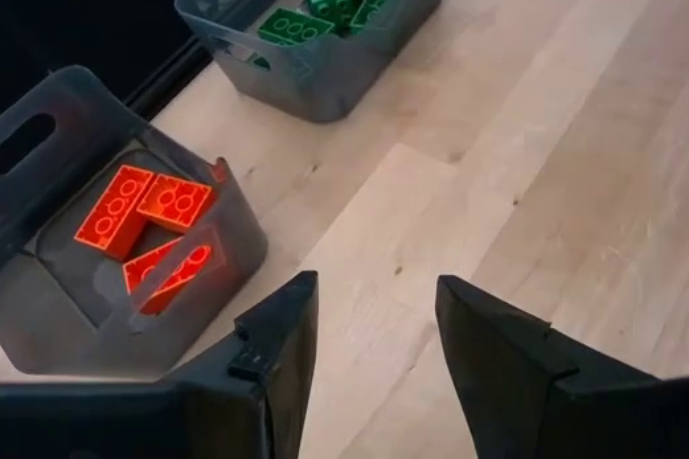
> To widen the gripper's gap from the small green block at (290, 28), is a move to the left or to the right needed?
a: right
b: left
a
> To place the bin at (5, 200) at the orange block at (111, 228), which direction across the image would it travel, left or right?
a: left
b: right
b
> Based on this camera view, which vertical direction (up or down) moves the gripper away from the small green block at (290, 28)?
a: down
b: up
a
